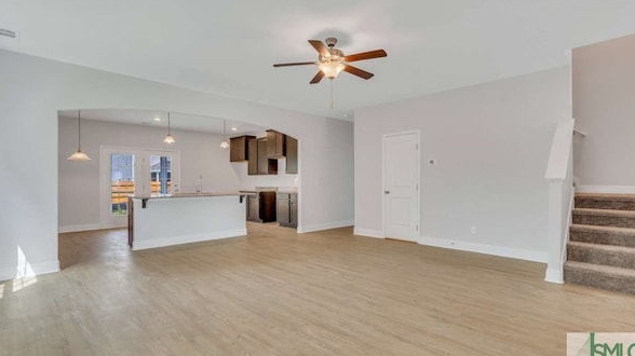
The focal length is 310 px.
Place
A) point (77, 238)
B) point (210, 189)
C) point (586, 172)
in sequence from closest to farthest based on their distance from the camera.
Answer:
point (586, 172) < point (77, 238) < point (210, 189)

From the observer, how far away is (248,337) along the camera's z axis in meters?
2.40

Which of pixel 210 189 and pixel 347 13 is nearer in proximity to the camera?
pixel 347 13

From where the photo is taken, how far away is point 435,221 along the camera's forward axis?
5504 millimetres

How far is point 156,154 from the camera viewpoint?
341 inches

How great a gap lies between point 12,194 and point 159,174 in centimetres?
493

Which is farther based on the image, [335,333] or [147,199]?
[147,199]

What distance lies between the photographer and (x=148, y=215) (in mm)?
5553

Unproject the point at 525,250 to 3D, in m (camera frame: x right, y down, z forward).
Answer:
(3.10, 1.09, 4.50)

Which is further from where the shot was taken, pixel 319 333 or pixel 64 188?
pixel 64 188

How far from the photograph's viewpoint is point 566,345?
2185 millimetres

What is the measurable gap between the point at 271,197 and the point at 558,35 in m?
7.00

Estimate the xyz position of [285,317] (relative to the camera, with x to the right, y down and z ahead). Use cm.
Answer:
(-28, 124, 272)

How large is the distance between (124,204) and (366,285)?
292 inches

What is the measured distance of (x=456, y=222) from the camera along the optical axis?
5.26 metres

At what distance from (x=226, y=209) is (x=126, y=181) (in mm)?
3580

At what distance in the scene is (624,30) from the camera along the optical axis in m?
3.23

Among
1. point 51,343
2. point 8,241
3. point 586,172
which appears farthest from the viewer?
point 586,172

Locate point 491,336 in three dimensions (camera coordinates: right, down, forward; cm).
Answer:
(136, 123, 235)

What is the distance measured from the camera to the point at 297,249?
17.6 feet

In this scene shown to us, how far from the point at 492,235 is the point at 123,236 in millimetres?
7262

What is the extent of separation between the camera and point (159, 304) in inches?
119

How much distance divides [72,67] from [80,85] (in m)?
0.25
